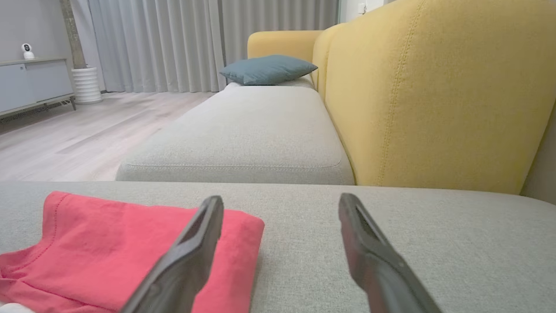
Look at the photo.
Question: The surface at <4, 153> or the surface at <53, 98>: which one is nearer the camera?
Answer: Depth-wise, of the surface at <4, 153> and the surface at <53, 98>, the nearer is the surface at <4, 153>.

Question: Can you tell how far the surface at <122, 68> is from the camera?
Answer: The depth of the surface at <122, 68> is 3.8 m.

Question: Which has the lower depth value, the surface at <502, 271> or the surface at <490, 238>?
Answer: Comparing how far the surface at <502, 271> and the surface at <490, 238> are from the camera, the nearer is the surface at <502, 271>.

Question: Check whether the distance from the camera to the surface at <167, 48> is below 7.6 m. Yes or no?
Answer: yes

